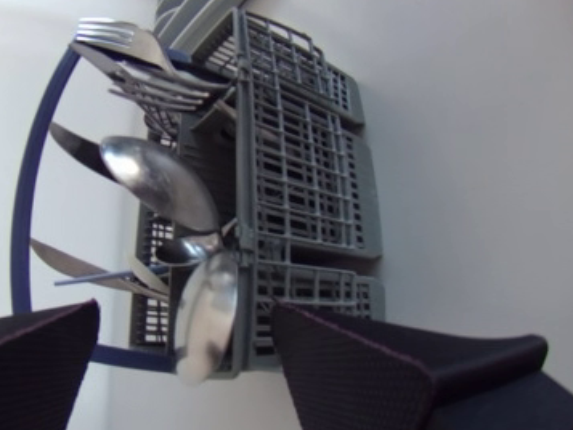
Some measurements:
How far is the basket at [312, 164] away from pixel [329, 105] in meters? 0.058 m
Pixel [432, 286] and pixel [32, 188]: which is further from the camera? pixel [432, 286]
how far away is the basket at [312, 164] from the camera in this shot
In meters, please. 0.197 m
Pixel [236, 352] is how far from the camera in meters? 0.142 m
